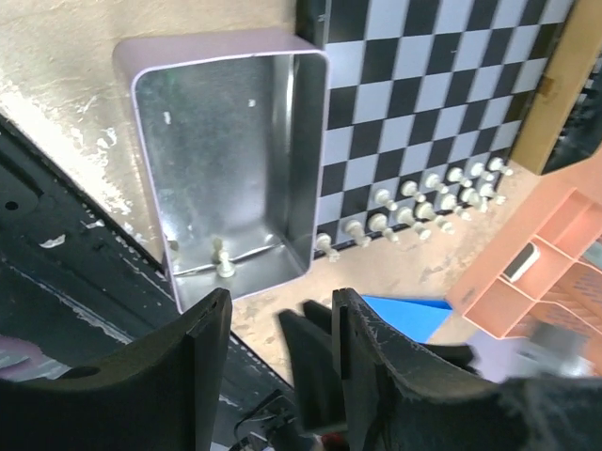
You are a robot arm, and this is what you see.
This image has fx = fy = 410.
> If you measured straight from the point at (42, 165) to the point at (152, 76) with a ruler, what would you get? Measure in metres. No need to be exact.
approximately 0.09 metres
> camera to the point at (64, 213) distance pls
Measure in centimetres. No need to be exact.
approximately 26 centimetres
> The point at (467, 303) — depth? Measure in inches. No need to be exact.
approximately 24 inches
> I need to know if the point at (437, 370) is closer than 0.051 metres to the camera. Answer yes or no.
no
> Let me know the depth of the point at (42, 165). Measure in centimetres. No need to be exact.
approximately 24 centimetres
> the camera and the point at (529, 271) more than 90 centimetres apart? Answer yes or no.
no
